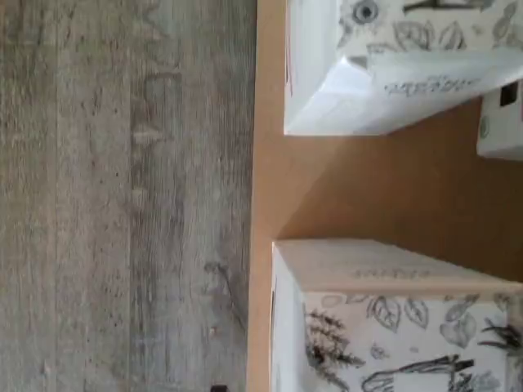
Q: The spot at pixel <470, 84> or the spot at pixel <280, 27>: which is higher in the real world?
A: The spot at pixel <470, 84>.
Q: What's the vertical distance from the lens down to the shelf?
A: 320 millimetres.
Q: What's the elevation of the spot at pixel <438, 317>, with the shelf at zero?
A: 189 millimetres.
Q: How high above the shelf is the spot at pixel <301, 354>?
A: 181 millimetres.
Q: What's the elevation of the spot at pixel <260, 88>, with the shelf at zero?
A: 0 millimetres.
